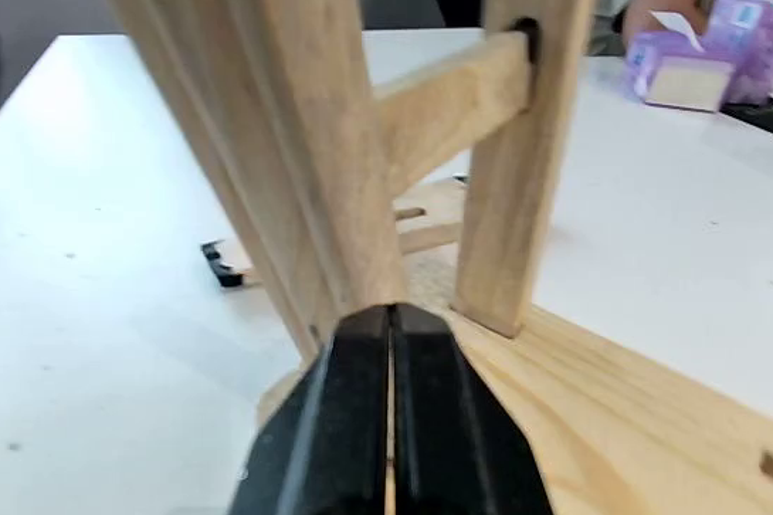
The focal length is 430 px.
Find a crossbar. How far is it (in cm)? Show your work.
Position in the image: (453, 88)
Edge pixels: (435, 63), (471, 145)
Span in the image = √((471 - 435)² + (145 - 63)²) = 90 px
Real span ≈ 2.7 cm
Distance from the camera = focal length · real span / span in the image = 430 · 2.7 / 90 = 12.9 cm
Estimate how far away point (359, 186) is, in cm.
10.2
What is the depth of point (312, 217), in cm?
10.5
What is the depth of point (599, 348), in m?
0.228
